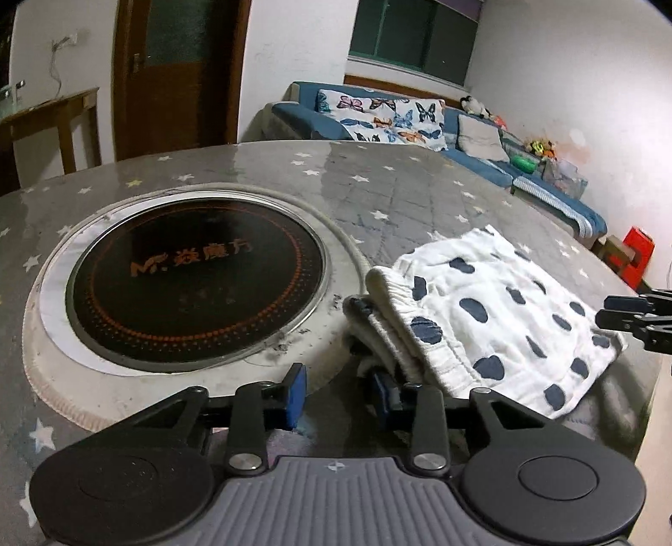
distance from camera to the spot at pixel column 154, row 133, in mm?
1836

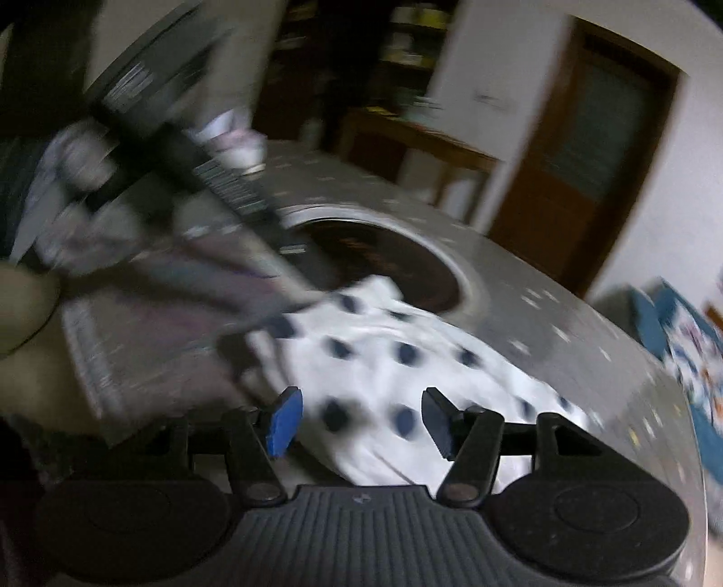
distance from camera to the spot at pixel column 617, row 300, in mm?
1636

